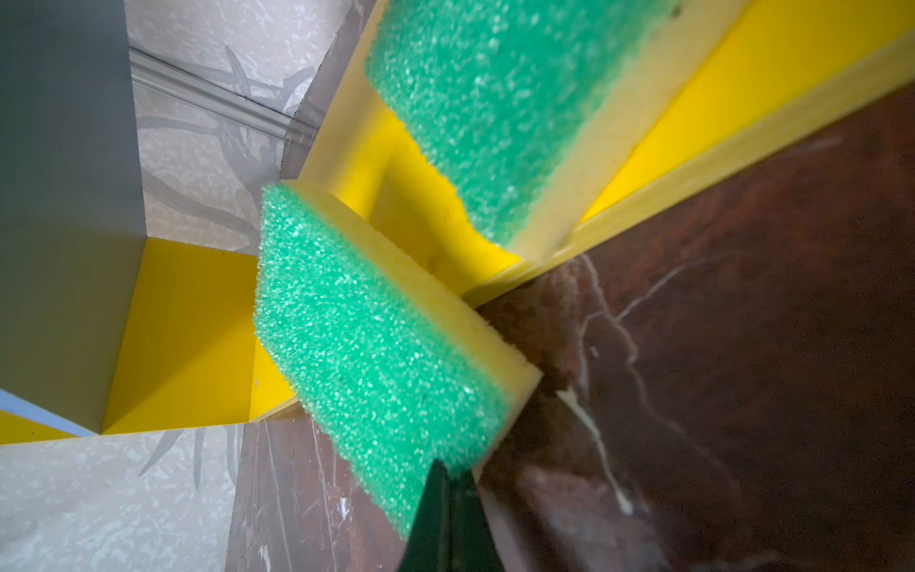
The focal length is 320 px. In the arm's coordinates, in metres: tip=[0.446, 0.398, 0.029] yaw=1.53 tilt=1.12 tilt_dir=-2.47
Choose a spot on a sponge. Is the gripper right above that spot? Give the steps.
Sponge: pixel (408, 380)
Going straight down, the gripper lands at: (442, 472)
Gap right in the picture ≈ 0.008 m, after correcting for the viewing angle (in raw pixels, the point is left of the landing spot)
Gap up in the picture ≈ 0.024 m
Picture right, in the arm's axes = (cos(yaw), sin(yaw)) = (cos(1.53), sin(1.53)) = (0.041, 0.999)
Picture up, in the arm's axes = (-sin(yaw), cos(yaw)) = (-0.999, 0.041)
Move = gap right · picture right + gap up · picture up = 0.008 · (0.041, 0.999) + 0.024 · (-0.999, 0.041) = (-0.024, 0.009) m
Goal = tip + move = (0.446, 0.398) + (-0.024, 0.009) = (0.422, 0.407) m
Distance to move = √((-0.024)² + 0.009²) = 0.026 m
Lined up (within 0.02 m)? 0.026 ≥ 0.02, so no
